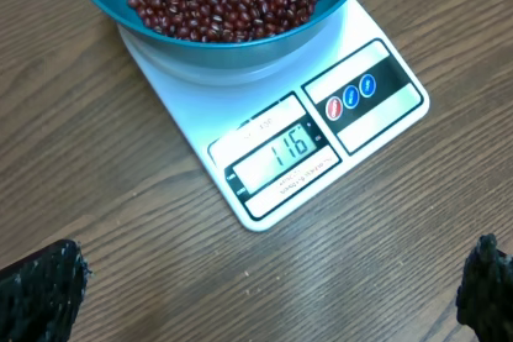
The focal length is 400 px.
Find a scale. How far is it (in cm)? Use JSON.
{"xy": [283, 121], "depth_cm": 25.7}
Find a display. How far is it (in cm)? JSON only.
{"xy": [274, 158], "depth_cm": 25.2}
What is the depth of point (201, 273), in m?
0.246
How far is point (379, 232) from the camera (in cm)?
26.0
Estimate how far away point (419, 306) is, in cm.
24.8
